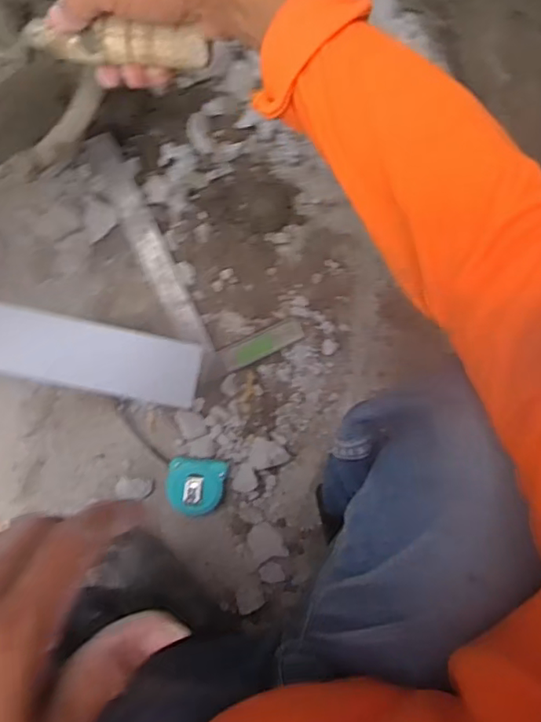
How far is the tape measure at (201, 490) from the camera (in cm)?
65.5
